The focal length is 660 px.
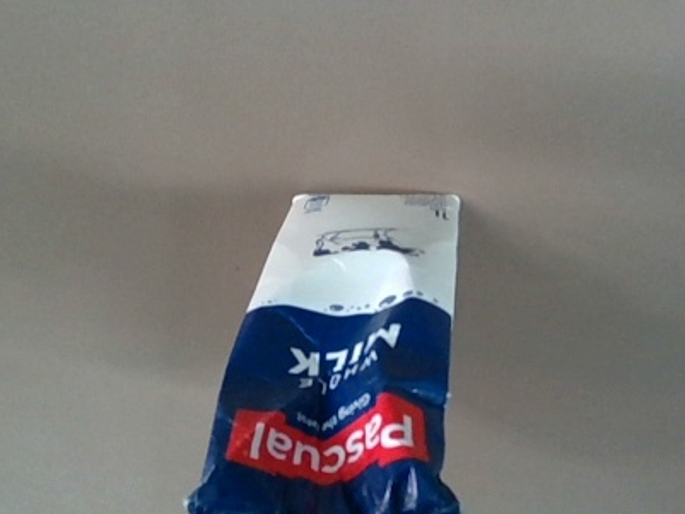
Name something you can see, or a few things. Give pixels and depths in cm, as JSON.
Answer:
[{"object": "milk", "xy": [342, 403], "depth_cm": 16.6}]

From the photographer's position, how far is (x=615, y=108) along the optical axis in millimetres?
268

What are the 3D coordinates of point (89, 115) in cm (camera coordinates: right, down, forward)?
(-11.0, -6.2, 29.6)

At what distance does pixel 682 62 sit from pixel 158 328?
268mm

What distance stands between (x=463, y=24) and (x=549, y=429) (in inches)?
8.13

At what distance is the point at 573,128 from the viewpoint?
273 mm

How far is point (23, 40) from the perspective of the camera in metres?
0.286

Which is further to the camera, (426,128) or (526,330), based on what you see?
(526,330)

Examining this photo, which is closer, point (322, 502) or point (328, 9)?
point (322, 502)

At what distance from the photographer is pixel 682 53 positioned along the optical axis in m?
0.256

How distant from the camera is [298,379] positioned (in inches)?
7.04

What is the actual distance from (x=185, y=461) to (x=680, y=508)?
283 millimetres

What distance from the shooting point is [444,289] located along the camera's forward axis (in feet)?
0.689

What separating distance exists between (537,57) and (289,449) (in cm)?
18.8

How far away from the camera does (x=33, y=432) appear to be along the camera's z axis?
385 millimetres

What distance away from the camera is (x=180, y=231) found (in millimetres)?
316

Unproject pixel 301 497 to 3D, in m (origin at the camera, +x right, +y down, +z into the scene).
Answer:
(-0.009, 0.054, 0.144)

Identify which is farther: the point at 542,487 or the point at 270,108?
the point at 542,487
